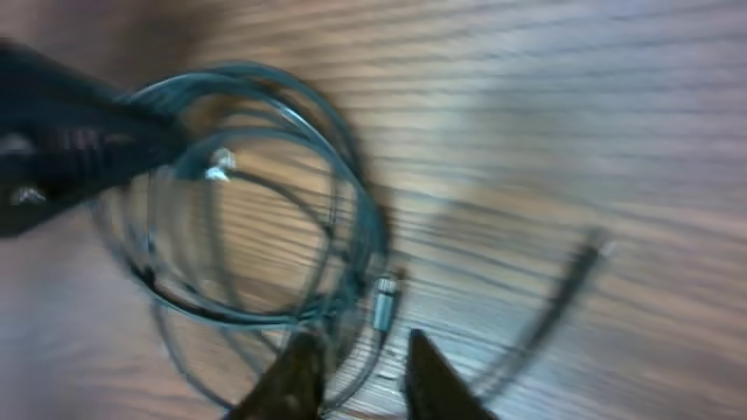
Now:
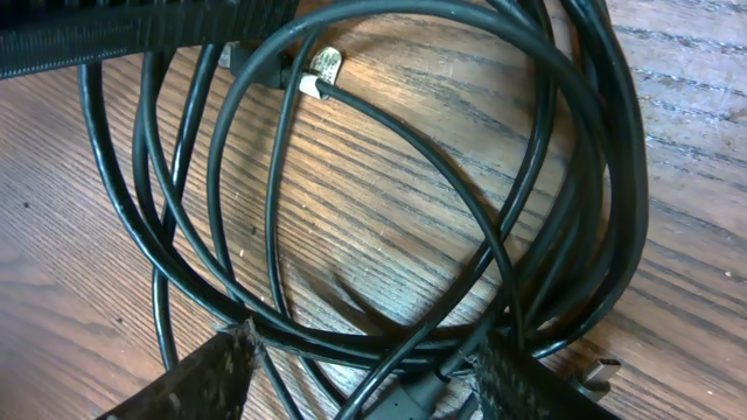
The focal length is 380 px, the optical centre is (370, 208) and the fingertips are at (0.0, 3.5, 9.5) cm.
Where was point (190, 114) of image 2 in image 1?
[152, 206]
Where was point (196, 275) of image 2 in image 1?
[184, 300]
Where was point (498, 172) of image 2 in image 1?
[322, 195]
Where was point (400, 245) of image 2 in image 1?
[288, 249]
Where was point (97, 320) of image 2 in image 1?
[126, 363]
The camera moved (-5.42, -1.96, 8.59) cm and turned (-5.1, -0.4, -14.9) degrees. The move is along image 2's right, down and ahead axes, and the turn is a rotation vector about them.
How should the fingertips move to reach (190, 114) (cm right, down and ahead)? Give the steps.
Match in image 1: (152, 206)
Lens distortion: small, but the shift is too small to rely on once the turn is undone
Depth ≈ 10.5 cm
Right of the camera = (x - centre x) · depth / focal length = (190 - 370) · 10.5 / 380 = -5.0 cm
Down from the camera = (y - centre y) · depth / focal length = (114 - 208) · 10.5 / 380 = -2.6 cm
From the fingertips = (right, down, depth) - fingertips = (-5.0, -2.6, 10.5) - (0.0, 3.5, 9.5) = (-5.0, -6.1, 1.0) cm
If I closed now, would that point be between the fingertips? no
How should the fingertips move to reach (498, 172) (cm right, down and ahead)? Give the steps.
Match in image 1: (322, 195)
Lens distortion: small
Corrected for the turn = (322, 195) rotated by (5.1, 0.4, 14.9) degrees = (334, 150)
Disparity in x = 334 - 498 = -164 px
Pixels from centre = 334 - 370 = -36 px
Depth = (focal length · move right - pixels from centre · move ahead) / disparity = (380 · (-5.42) - (-36) · 8.59) / (-164) = (-2059.6 - (-309.24)) / (-164) = -1750.36 / (-164) = 10.7 cm
Right of the camera = (x - centre x) · depth / focal length = (498 - 370) · 10.7 / 380 = 3.6 cm
Down from the camera = (y - centre y) · depth / focal length = (172 - 208) · 10.7 / 380 = -1.0 cm
From the fingertips = (right, down, depth) - fingertips = (3.6, -1.0, 10.7) - (0.0, 3.5, 9.5) = (3.6, -4.5, 1.2) cm
If I closed now, would that point be between the fingertips? no
